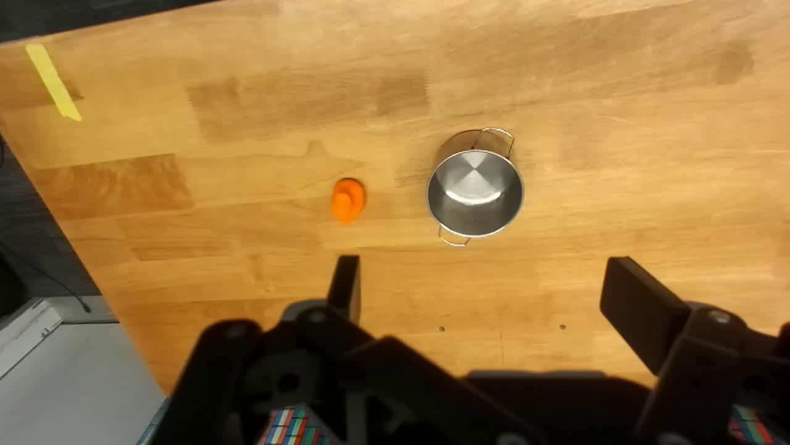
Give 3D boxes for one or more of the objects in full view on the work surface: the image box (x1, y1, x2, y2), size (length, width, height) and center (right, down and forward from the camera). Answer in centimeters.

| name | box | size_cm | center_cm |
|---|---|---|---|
| small orange object | [332, 178, 365, 224] | [4.0, 3.1, 3.8] | [-5.1, -2.8, 52.0] |
| stainless steel pot | [426, 128, 524, 247] | [10.1, 8.2, 5.5] | [8.8, -3.5, 48.0] |

